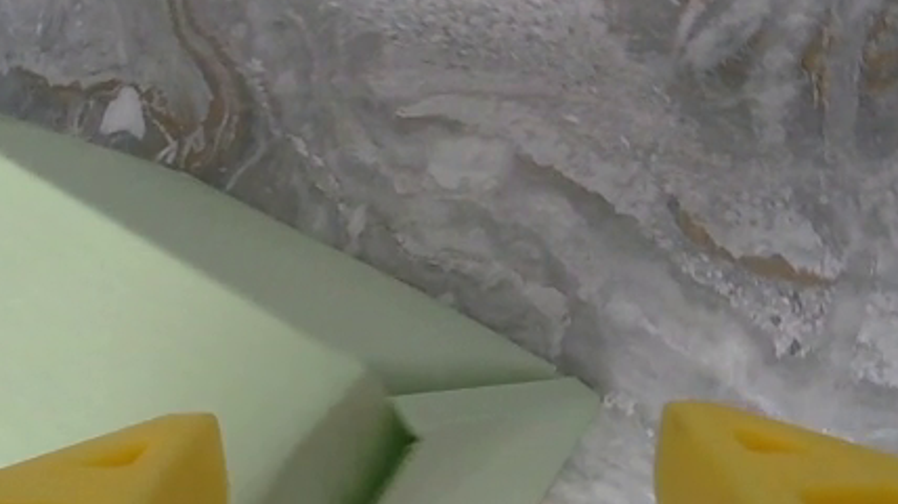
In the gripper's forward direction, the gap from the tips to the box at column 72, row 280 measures 44 millimetres.
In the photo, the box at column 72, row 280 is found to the left of the gripper.
